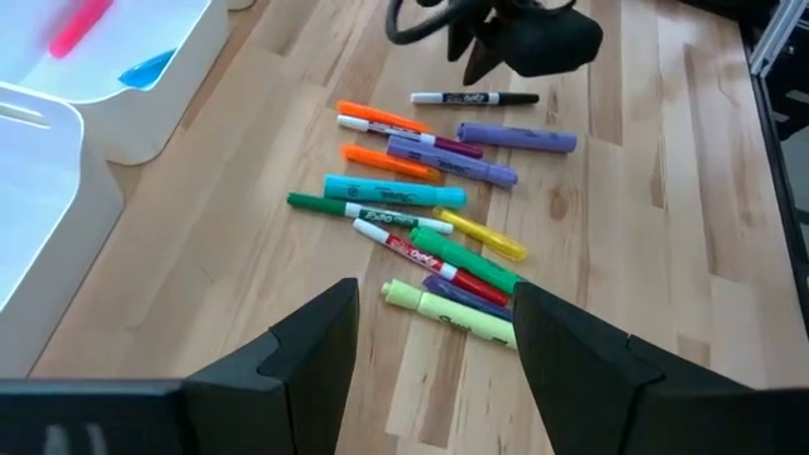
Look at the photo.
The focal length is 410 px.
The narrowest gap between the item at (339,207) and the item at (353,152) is 0.040 meters.
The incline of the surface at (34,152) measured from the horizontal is 83 degrees.
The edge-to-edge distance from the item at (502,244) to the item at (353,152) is 0.029 meters.
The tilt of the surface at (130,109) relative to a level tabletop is 82 degrees.
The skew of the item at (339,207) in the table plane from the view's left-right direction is 7 degrees.
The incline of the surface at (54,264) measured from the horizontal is 85 degrees.
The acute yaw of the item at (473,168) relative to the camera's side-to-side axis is 12 degrees.
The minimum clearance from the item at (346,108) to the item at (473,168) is 0.019 meters.
